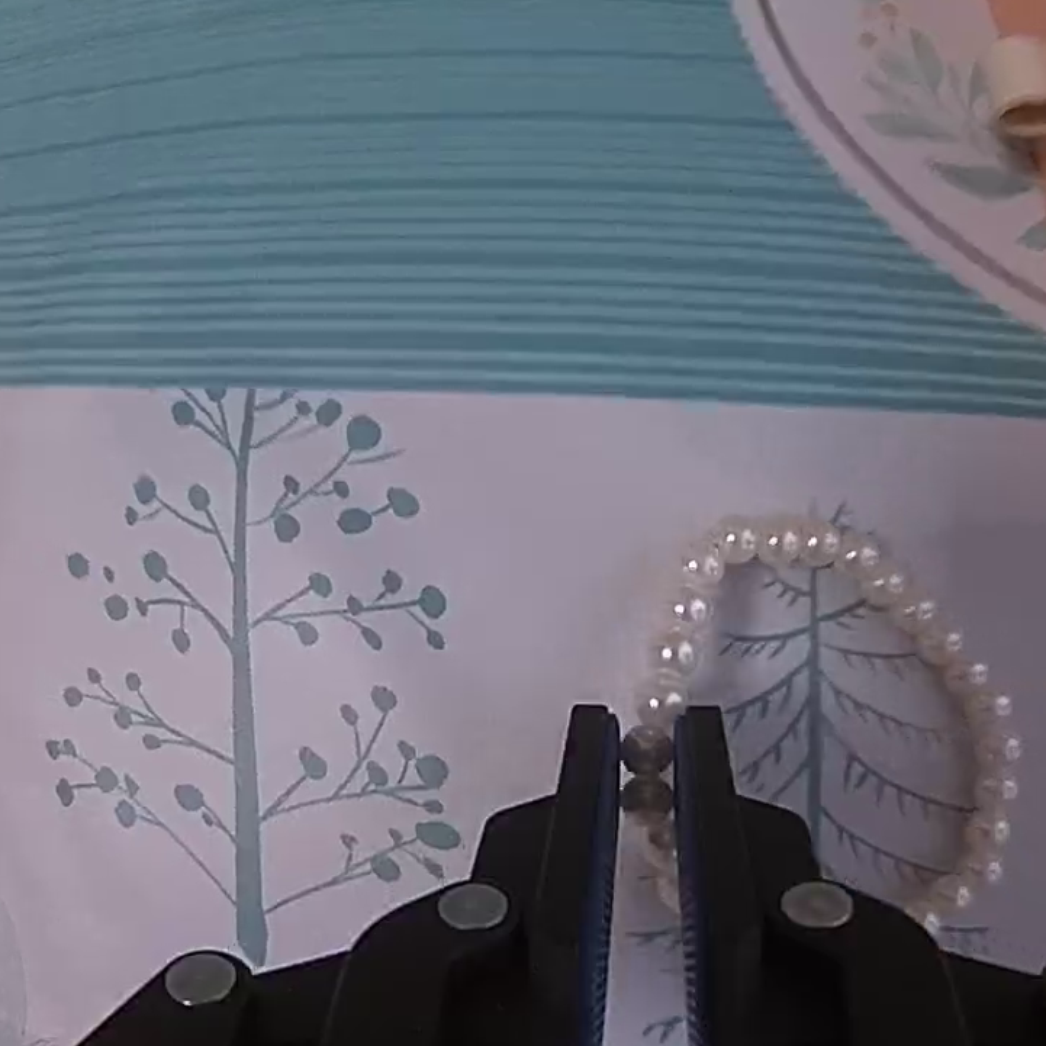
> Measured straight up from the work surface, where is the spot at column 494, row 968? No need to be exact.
3 in
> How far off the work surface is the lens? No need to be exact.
6 in
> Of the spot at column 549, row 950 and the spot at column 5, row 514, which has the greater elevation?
The spot at column 549, row 950
